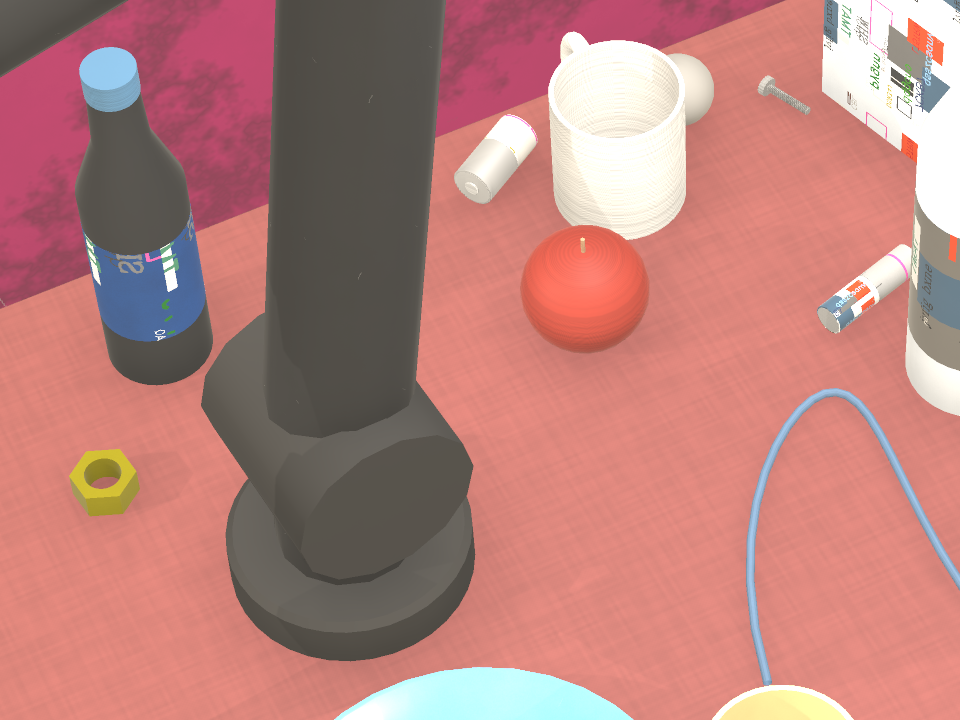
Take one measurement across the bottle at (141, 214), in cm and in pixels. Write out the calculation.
Real span ~ 6.0 cm
Edge pixels: (81, 226), (190, 205)
Span in pixels = sqrt((190 - 81)**2 + (226 - 205)**2) = 111 px
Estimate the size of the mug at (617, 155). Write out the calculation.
Real span ~ 10.9 cm
Edge pixels: (617, 41), (617, 232)
Span in pixels = 232 - 41 = 191 px
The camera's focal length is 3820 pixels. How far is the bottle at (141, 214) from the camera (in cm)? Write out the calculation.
Distance from the camera = focal length * real span / span in pixels = 3820 * 6.0 / 111 = 206.5 cm
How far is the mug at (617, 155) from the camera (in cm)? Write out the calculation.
Distance from the camera = focal length * real span / span in pixels = 3820 * 10.9 / 191 = 218.0 cm
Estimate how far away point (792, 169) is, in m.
2.22
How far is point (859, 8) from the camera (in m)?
2.17
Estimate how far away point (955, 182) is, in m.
1.96
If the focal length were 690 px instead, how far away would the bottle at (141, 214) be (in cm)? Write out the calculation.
Distance from the camera = focal length * real span / span in pixels = 690 * 6.0 / 111 = 37.3 cm
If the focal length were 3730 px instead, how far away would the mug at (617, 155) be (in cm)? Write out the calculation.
Distance from the camera = focal length * real span / span in pixels = 3730 * 10.9 / 191 = 212.9 cm
